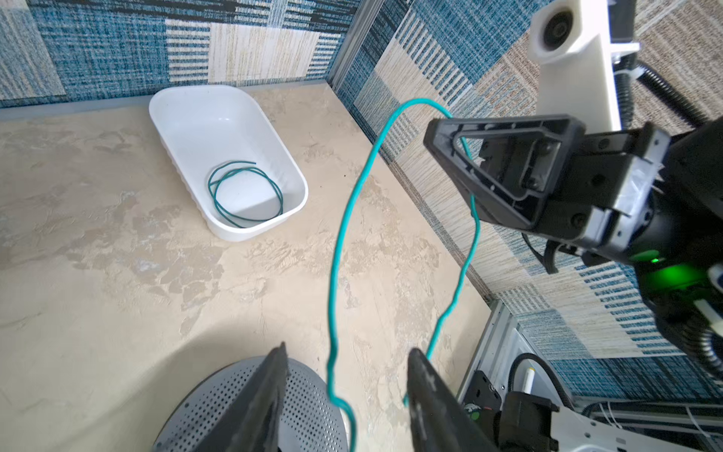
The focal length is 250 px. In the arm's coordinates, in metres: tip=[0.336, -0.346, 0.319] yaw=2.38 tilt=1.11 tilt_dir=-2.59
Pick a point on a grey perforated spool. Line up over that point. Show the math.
Grey perforated spool: pixel (312, 424)
Spot straight below the gripper: (234, 389)
Error right in the picture ≈ 0.082 m
Error up in the picture ≈ -0.032 m
Picture right, in the arm's axes = (cos(yaw), sin(yaw)) = (cos(2.38), sin(2.38)) = (-0.724, 0.690)
Picture up, in the arm's axes = (-sin(yaw), cos(yaw)) = (-0.690, -0.724)
Move = error right × picture right + error up × picture up = 0.082 × (-0.724, 0.690) + (-0.032) × (-0.690, -0.724) = (-0.037, 0.080) m
Goal = tip + move = (0.336, -0.346) + (-0.037, 0.080) = (0.299, -0.266) m
Distance to move = √((-0.037)² + 0.080²) = 0.088 m
Lined up before moving (within 0.02 m)? 0.088 ≥ 0.02, so no
